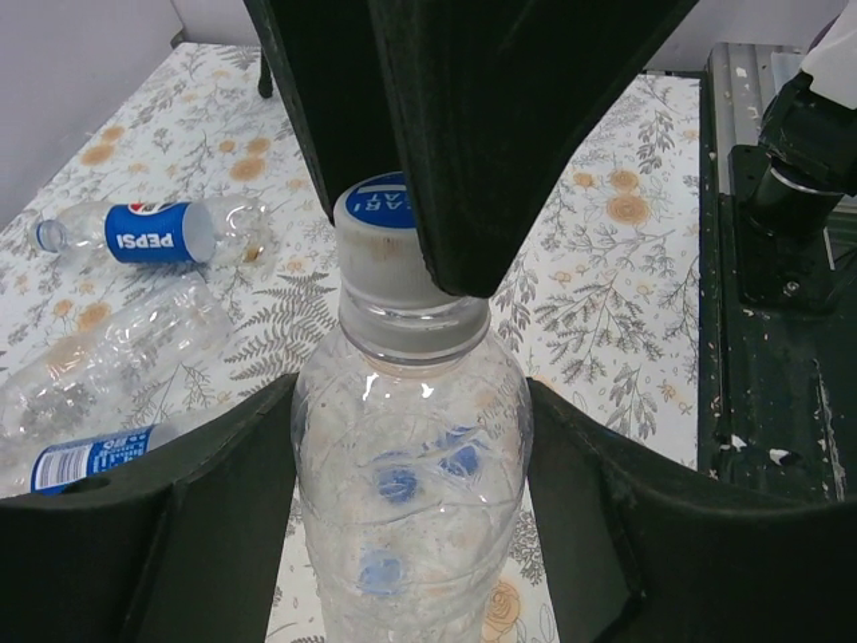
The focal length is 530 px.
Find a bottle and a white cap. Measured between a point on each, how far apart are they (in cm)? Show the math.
Bottle: pixel (411, 411), depth ≈ 10.9 cm
White cap: pixel (382, 264), depth ≈ 9.3 cm
Difference across the image ≈ 2.9 cm
Depth difference = 10.9 - 9.3 = 1.6 cm
Straight-line distance = √(difference across the image² + depth difference²) = √(2.9² + 1.6²) = 3.3 cm
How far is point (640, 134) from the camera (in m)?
0.56
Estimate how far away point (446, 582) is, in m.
0.13
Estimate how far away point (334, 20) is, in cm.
8.2
